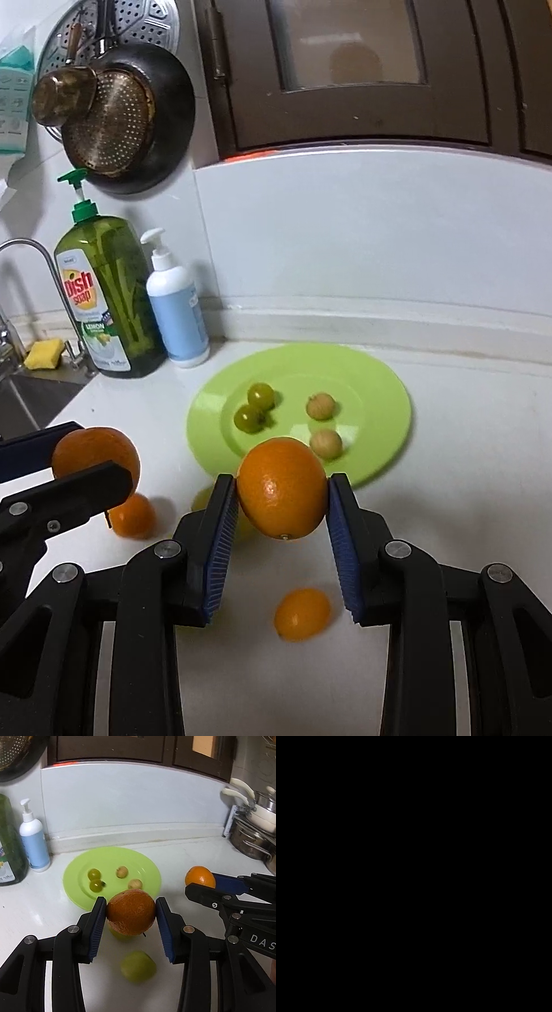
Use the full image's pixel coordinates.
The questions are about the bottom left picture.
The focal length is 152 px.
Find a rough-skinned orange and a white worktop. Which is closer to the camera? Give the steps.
Rough-skinned orange: at (131, 912), depth ≈ 10.2 cm
White worktop: at (182, 852), depth ≈ 47.8 cm
Compare the depths: 10.2 < 47.8
Answer: rough-skinned orange
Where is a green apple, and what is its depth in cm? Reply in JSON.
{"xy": [138, 965], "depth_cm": 16.3}
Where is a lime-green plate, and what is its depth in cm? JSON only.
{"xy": [147, 865], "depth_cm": 38.3}
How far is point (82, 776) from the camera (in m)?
0.333
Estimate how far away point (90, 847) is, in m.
0.450
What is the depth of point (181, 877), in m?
0.381
